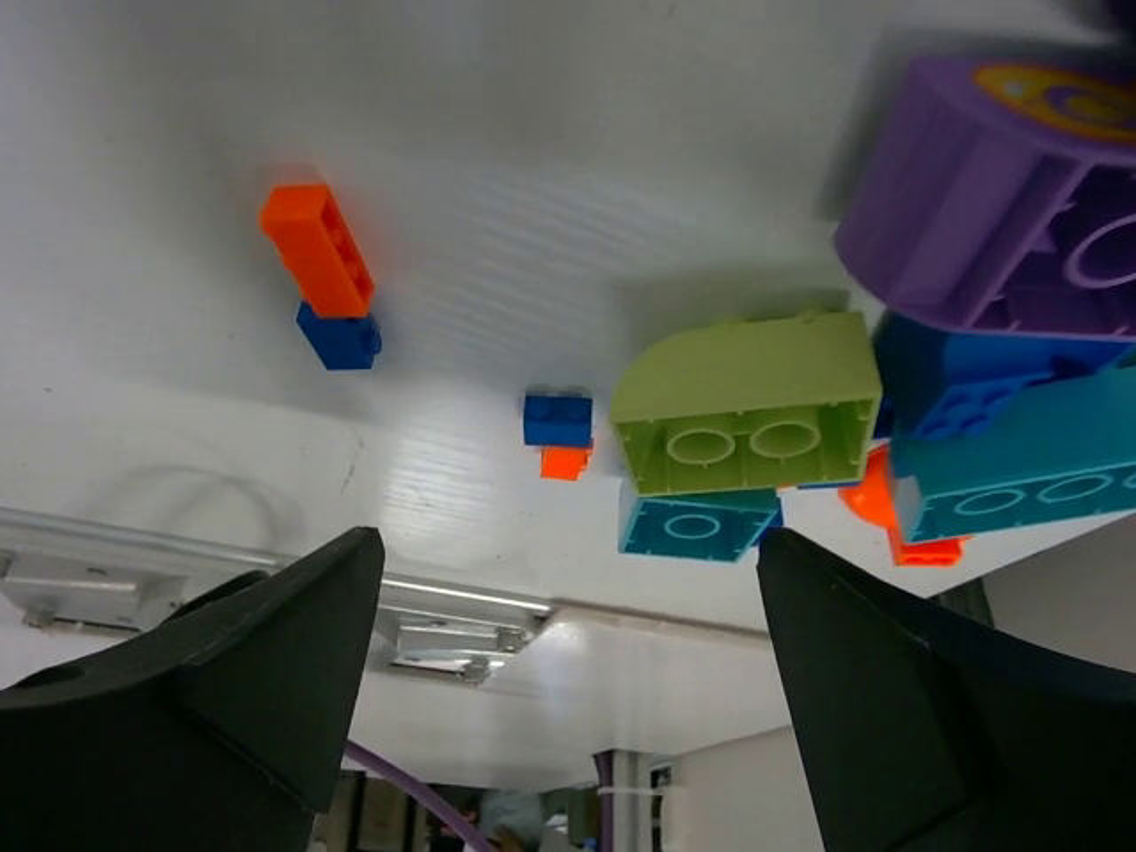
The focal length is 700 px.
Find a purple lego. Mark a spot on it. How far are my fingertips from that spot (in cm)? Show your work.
Where the fingertips would meet: at (567, 536), depth ≈ 14.9 cm
Purple lego: at (991, 213), depth ≈ 8.8 cm
Forward = object depth - fingertip depth = 8.8 - 14.9 = -6.1 cm
Right of the fingertips ≈ 5.5 cm
Down from the fingertips ≈ -5.0 cm
Total distance = sqrt(forward^2 + right^2 + down^2) = sqrt((-6.1)^2 + 5.5^2 + (-5.0)^2) = 9.6 cm
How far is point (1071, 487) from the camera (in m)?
0.141
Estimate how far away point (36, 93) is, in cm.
10.0
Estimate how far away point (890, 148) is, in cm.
9.6
